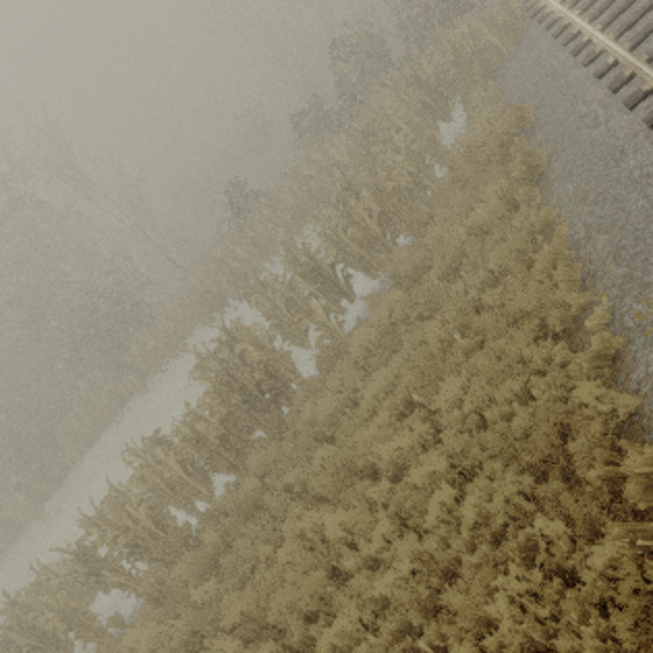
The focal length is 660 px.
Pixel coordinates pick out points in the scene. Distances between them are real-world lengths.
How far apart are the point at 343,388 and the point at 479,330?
318 centimetres

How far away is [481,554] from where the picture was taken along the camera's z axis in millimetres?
6580

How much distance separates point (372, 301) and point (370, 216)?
3.21 meters

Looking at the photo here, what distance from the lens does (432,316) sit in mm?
12001

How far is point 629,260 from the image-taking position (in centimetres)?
788

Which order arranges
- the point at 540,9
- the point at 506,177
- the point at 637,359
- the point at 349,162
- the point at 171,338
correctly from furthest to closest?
the point at 171,338
the point at 349,162
the point at 540,9
the point at 506,177
the point at 637,359

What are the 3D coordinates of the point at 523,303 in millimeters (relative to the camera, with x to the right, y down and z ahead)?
(2676, -257, 8967)

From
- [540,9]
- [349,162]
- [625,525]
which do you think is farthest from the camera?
[349,162]

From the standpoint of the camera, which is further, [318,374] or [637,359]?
[318,374]

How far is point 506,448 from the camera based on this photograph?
7.43 meters

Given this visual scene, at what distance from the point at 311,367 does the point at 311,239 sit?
32.8 ft

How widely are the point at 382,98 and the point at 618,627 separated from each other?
20.0 meters

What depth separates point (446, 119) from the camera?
67.6 ft

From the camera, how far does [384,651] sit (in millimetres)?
6641

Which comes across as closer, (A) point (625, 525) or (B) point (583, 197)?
(A) point (625, 525)

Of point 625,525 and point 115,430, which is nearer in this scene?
point 625,525

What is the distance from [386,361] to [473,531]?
5298 millimetres

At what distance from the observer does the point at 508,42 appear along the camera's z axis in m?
18.5

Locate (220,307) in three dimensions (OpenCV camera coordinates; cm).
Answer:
(-412, -50, 2761)

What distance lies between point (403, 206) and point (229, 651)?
1006cm

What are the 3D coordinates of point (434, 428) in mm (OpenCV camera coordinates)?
(1604, 1528, 9567)
